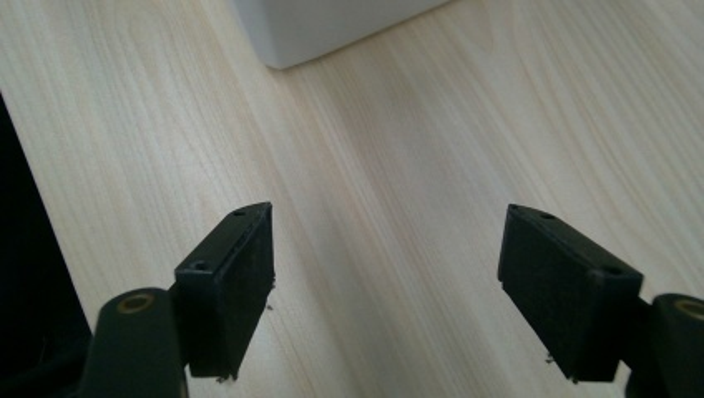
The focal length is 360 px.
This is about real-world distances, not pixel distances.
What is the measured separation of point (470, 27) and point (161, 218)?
190mm

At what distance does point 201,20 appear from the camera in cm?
18.8

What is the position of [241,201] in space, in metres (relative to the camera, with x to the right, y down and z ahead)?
(-0.053, 0.001, 0.175)

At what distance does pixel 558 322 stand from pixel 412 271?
0.101 m

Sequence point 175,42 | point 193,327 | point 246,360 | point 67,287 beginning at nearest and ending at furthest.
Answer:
point 193,327, point 246,360, point 175,42, point 67,287

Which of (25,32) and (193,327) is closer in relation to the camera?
(193,327)

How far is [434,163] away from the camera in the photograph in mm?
186

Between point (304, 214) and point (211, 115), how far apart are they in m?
0.069

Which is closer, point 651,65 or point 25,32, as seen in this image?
point 25,32

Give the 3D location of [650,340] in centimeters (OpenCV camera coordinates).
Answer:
(5.2, 2.5, 6.3)

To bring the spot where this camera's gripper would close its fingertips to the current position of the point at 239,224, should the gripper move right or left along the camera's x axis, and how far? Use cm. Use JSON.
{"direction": "left", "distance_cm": 3.6}

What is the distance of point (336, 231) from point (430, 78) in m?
0.096

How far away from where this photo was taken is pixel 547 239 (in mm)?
82

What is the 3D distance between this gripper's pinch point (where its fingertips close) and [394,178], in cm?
7.4

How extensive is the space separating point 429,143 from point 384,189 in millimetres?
34

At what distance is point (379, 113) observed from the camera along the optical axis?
0.187 metres

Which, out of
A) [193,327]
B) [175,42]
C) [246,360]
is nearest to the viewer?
[193,327]

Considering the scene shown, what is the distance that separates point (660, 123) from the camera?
0.198 m

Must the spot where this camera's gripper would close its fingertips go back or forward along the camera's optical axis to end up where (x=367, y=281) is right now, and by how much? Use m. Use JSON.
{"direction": "forward", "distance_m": 0.062}

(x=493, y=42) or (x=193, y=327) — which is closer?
(x=193, y=327)

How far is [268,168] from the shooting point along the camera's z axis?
179mm

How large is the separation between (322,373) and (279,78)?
147 millimetres

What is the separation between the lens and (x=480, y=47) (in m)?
0.197

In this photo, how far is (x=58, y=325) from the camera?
0.300 m

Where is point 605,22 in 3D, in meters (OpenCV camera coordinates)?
(0.145, -0.101, 0.205)

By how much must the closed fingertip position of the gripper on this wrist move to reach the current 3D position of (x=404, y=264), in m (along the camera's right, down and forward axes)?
(0.017, 0.026, 0.065)

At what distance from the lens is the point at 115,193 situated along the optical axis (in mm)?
172
